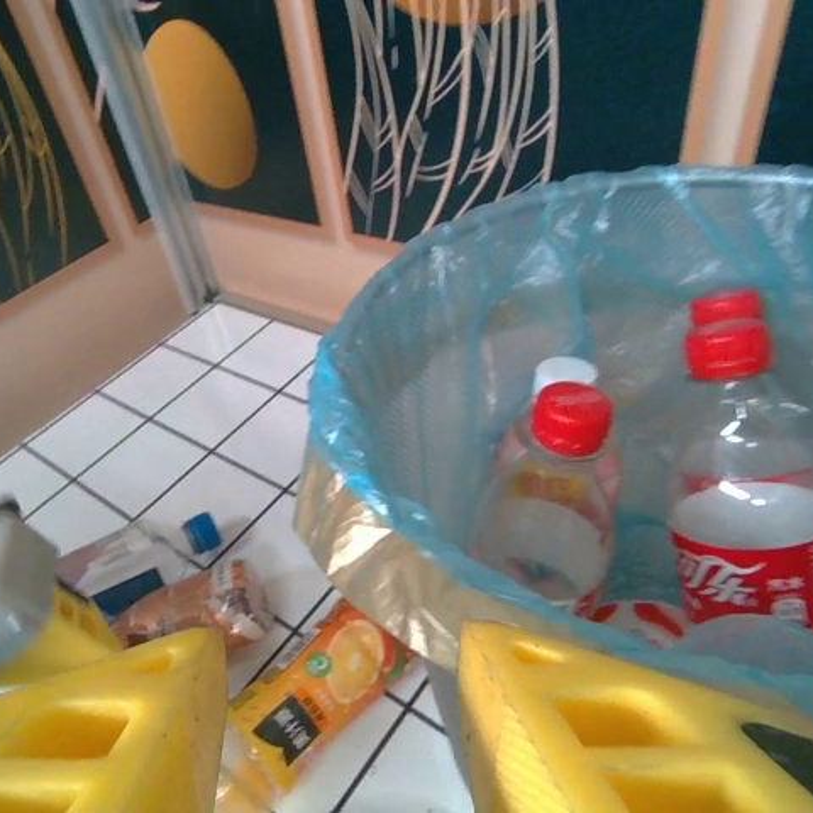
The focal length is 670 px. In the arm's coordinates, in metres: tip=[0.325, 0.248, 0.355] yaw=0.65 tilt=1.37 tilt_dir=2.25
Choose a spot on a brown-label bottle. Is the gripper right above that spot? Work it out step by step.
Brown-label bottle: pixel (182, 593)
Where the gripper would land: below the picture
Error right in the picture ~ -0.151 m
Error up in the picture ~ 0.234 m
Picture right, in the arm's axes = (cos(yaw), sin(yaw)) = (cos(0.65), sin(0.65)) = (0.796, 0.605)
Picture up, in the arm's axes = (-sin(yaw), cos(yaw)) = (-0.605, 0.796)
Move = error right * picture right + error up * picture up = -0.151 * (0.796, 0.605) + 0.234 * (-0.605, 0.796) = (-0.262, 0.095) m
New position = tip + move = (0.325, 0.248) + (-0.262, 0.095) = (0.063, 0.343) m
Length of the move = sqrt((-0.262)**2 + 0.095**2) = 0.279 m
Lined up (within 0.02 m)? 0.279 >= 0.02, so no
